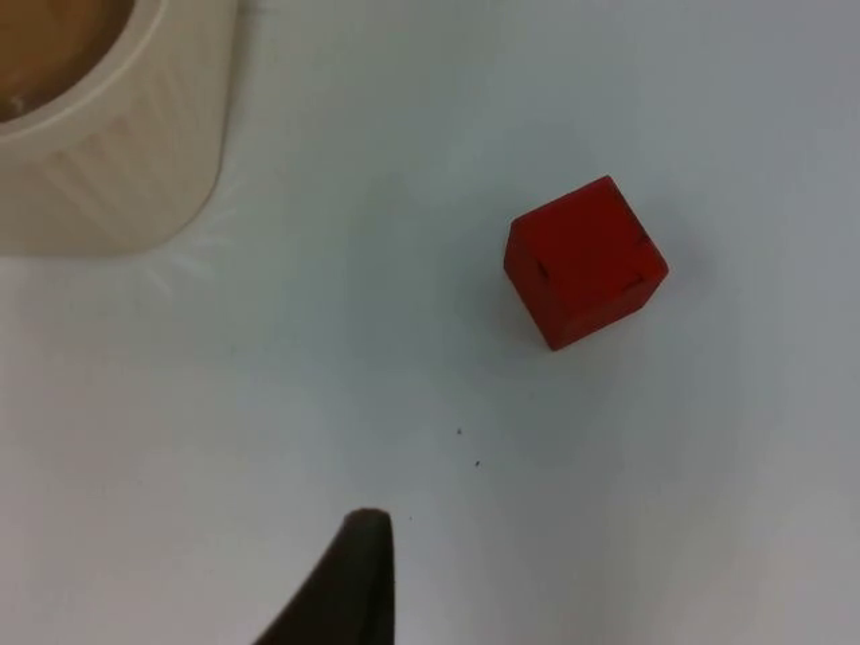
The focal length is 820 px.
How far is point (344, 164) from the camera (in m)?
0.42
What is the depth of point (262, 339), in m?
0.39
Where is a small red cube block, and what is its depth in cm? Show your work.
Pixel: (583, 265)
Endpoints: (522, 296), (642, 227)
Size in the image = √((642 − 522)² + (296 − 227)²) = 138 px
Physical size ≈ 6.3 cm
Depth = focal length × physical size ÷ size in the image = 820 × 6.3 ÷ 138 = 37.4 cm
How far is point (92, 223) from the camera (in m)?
0.36
